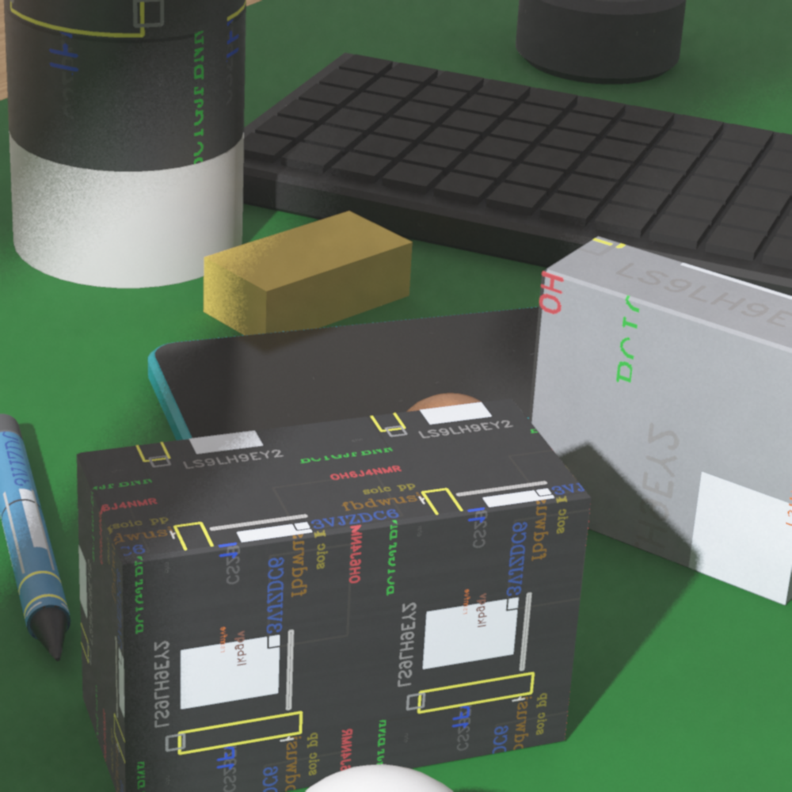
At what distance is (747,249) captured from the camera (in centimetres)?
68.5

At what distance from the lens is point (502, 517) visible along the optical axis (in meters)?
0.44

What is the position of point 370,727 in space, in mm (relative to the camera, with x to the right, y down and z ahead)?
(-6, 72, 459)

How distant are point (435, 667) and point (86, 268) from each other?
0.858 ft

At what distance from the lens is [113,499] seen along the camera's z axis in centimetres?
43.7

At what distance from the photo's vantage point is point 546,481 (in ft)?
1.49

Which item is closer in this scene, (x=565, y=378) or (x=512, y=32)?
(x=565, y=378)

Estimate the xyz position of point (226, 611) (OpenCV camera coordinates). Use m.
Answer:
(-0.035, 0.044, 0.431)

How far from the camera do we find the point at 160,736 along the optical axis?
0.44 metres

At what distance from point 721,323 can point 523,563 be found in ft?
0.32

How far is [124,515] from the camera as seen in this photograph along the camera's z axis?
0.43 metres

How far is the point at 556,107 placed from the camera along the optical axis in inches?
31.16

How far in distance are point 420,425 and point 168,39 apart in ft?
0.71

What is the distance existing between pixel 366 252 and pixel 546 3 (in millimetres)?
234

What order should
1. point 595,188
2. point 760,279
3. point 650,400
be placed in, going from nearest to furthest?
point 650,400
point 760,279
point 595,188

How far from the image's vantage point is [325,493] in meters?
0.44

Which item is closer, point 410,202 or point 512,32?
point 410,202
